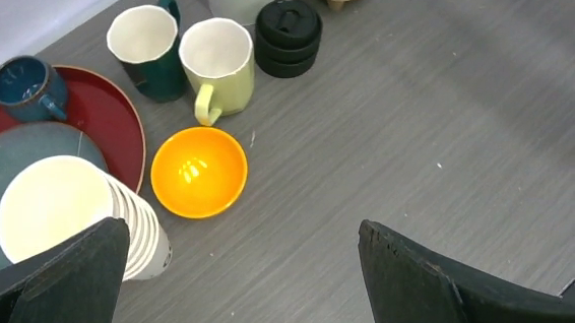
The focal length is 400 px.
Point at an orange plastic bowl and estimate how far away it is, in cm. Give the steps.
Pixel: (199, 171)
Opposite edges: (151, 172), (247, 172)
Apparent size = 247 − 151 = 96 px
True size ≈ 11.0 cm
Depth = focal length × true size ÷ apparent size = 400 × 11.0 ÷ 96 = 45.8 cm
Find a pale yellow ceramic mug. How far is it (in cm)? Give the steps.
Pixel: (216, 52)
Opposite edges: (208, 19), (232, 112)
Apparent size = √((232 − 208)² + (112 − 19)²) = 96 px
True size ≈ 11.6 cm
Depth = focal length × true size ÷ apparent size = 400 × 11.6 ÷ 96 = 48.3 cm
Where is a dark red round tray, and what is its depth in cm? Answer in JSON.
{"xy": [100, 110], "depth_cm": 54.8}
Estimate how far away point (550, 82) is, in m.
0.532
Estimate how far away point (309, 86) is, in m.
0.549
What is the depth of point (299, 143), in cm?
52.2
